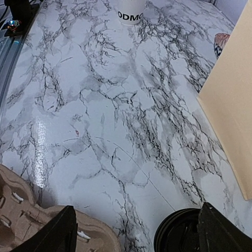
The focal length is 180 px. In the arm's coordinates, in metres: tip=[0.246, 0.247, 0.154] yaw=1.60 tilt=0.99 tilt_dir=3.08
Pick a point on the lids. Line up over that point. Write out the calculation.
Lids: pixel (180, 236)
Going straight down, the gripper lands at: (122, 219)
Offset right in the image ≈ 0.072 m
Offset up in the image ≈ -0.026 m
Image right, in the arm's axes = (cos(yaw), sin(yaw)) = (cos(1.60), sin(1.60)) = (-0.029, 1.000)
Image up, in the arm's axes = (-sin(yaw), cos(yaw)) = (-1.000, -0.029)
Move = offset right × image right + offset up × image up = 0.072 × (-0.029, 1.000) + (-0.026) × (-1.000, -0.029) = (0.024, 0.073) m
New position = tip + move = (0.246, 0.247) + (0.024, 0.073) = (0.270, 0.320) m
Length of the move = √(0.024² + 0.073²) = 0.077 m
Lined up before moving (within 0.02 m)? 0.077 ≥ 0.02, so no
